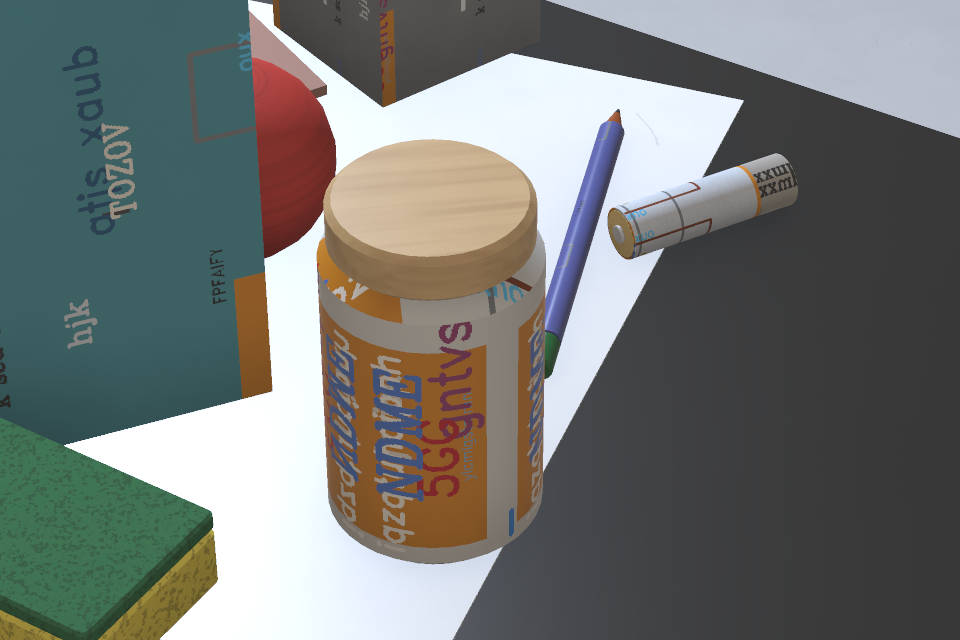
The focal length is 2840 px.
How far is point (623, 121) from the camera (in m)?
1.015
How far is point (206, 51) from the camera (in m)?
0.812
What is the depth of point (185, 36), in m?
0.806
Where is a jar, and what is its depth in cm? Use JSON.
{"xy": [432, 350], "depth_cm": 77.8}
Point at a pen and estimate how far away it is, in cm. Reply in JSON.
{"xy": [580, 236], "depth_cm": 94.7}
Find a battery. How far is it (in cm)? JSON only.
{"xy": [702, 206], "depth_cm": 94.9}
